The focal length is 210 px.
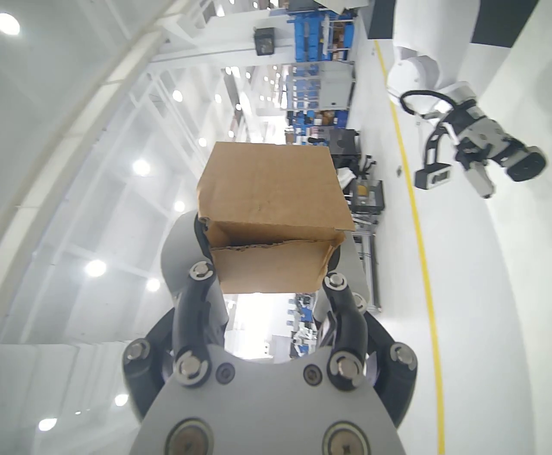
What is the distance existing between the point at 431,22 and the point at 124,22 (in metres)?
8.097

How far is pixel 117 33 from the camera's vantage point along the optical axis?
4.845 metres

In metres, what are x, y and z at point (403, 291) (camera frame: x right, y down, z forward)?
(1.486, 0.683, 2.231)

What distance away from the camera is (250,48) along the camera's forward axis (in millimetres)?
5903

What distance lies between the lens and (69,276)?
4.273 meters

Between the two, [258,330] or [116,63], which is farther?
[258,330]

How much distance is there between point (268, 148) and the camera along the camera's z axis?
0.450 feet

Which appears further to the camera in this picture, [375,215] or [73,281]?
[73,281]

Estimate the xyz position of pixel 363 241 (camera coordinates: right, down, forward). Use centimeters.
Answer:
(151.0, 17.2, 327.5)

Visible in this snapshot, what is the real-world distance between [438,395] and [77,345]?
21.217 feet

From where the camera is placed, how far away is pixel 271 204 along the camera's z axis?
10.3cm

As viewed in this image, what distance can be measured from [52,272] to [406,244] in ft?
20.606

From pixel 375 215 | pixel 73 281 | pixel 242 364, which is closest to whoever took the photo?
pixel 242 364

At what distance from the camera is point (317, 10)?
16.696ft

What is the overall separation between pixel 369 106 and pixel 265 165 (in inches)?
190.33

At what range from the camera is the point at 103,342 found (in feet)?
16.618

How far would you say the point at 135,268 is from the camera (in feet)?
18.772

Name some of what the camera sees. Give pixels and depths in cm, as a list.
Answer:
- carton (272, 188): 11.1 cm
